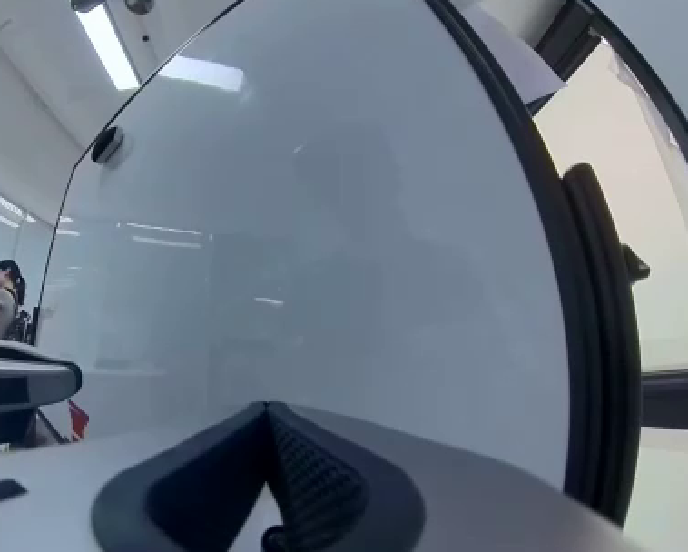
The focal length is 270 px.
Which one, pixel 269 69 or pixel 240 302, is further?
pixel 269 69

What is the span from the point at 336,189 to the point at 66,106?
3775 millimetres

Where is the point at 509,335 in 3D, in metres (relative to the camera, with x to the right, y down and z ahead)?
(0.094, 0.033, 0.151)

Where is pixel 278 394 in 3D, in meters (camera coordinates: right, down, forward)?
(-0.046, 0.090, 0.192)

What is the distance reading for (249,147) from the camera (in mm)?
264

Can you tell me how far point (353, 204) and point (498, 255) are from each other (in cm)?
10.3

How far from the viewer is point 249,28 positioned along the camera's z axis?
0.34 meters

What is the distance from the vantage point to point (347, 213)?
0.670 ft

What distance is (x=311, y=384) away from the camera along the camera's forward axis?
18.5cm

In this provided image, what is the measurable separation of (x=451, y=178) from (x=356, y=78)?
13.9 cm

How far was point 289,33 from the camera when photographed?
0.29m

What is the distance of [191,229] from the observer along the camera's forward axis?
10.80 inches

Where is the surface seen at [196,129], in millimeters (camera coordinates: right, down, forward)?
(-200, -213, 322)

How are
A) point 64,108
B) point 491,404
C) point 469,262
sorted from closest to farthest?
point 491,404, point 469,262, point 64,108

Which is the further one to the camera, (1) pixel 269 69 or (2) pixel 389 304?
(1) pixel 269 69

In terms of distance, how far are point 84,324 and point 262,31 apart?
1.975 ft

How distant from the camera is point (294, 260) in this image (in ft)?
0.70

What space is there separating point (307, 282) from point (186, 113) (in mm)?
379

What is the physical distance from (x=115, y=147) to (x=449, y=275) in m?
0.74

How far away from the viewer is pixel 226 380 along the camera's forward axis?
212mm

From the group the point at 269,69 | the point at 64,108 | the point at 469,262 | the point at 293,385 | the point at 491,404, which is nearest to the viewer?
the point at 491,404

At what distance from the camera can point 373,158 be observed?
20.6 centimetres

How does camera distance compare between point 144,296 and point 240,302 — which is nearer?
point 240,302
